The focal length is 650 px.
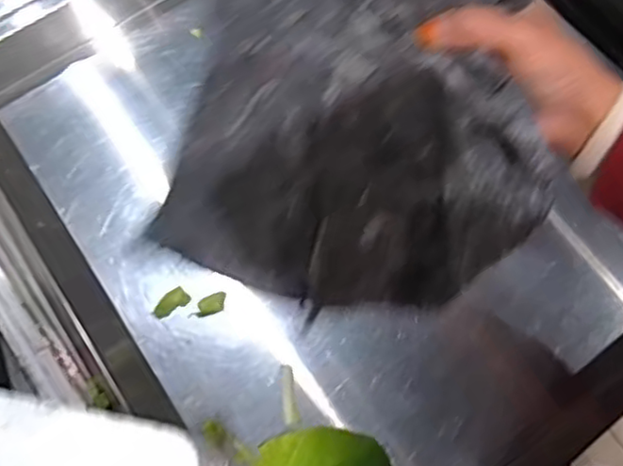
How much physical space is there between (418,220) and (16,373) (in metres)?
0.535

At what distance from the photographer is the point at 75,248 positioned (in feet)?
2.653

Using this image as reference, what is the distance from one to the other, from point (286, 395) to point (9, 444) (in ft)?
1.367

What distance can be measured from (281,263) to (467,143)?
0.113 m

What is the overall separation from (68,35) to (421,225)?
707 millimetres

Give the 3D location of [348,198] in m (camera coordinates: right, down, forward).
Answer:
(0.020, -0.018, 0.324)

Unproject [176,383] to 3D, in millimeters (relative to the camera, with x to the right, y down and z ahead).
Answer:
(-133, 154, 728)

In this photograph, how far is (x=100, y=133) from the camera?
35.06 inches

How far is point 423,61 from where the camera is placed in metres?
0.325

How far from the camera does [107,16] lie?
0.896 m

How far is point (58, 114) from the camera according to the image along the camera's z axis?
0.898m

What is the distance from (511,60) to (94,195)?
640 mm

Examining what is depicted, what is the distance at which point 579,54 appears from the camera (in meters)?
0.321

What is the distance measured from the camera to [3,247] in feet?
2.576

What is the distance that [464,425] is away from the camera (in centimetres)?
70.9

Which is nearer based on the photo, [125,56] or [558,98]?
[558,98]

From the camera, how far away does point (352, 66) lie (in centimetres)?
31.9

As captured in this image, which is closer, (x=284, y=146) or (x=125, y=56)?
(x=284, y=146)

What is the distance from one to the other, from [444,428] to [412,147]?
1.543 feet

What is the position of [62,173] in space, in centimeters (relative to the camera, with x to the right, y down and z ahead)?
(-29.9, -7.7, 87.1)
